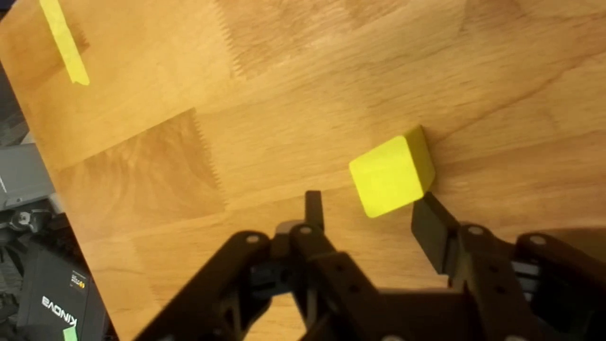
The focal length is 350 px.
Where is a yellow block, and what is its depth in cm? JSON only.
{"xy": [392, 171], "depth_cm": 15.1}
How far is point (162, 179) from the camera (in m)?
0.279
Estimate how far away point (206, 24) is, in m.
0.219
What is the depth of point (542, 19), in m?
0.140
